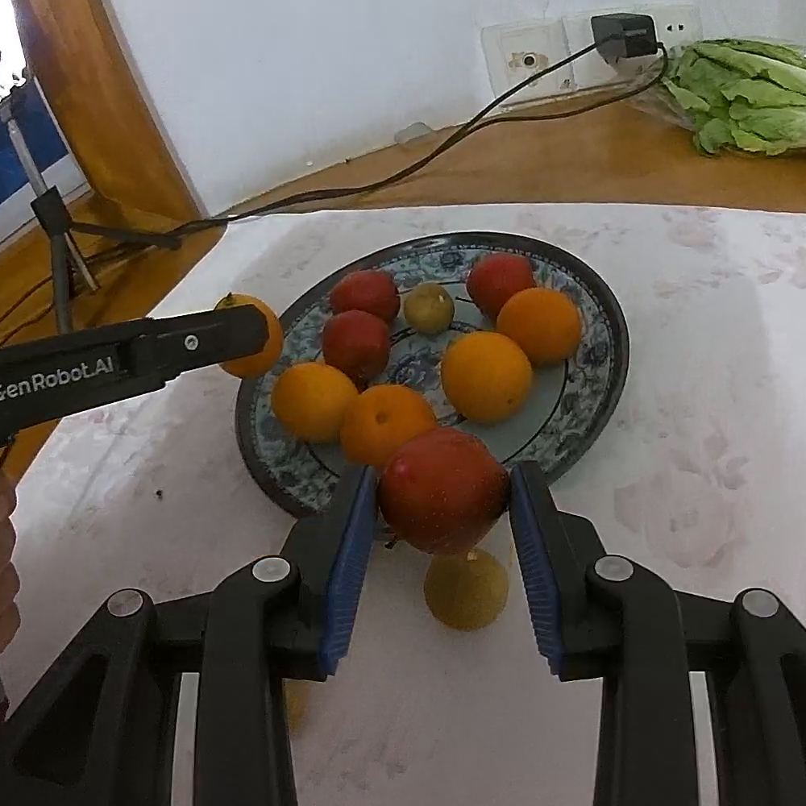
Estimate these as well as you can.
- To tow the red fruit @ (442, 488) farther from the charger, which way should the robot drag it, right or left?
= left
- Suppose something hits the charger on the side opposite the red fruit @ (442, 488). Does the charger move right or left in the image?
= left
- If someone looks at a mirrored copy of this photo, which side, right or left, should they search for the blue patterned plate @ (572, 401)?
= left
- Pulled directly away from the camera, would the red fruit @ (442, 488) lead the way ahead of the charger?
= no
